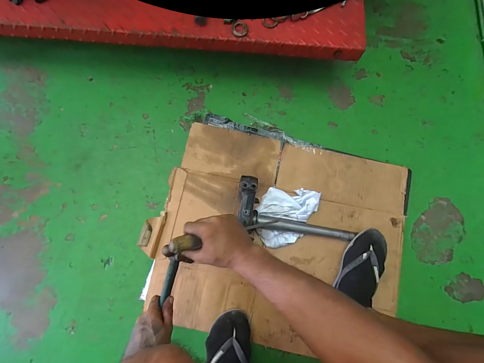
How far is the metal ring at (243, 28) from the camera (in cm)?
55.7
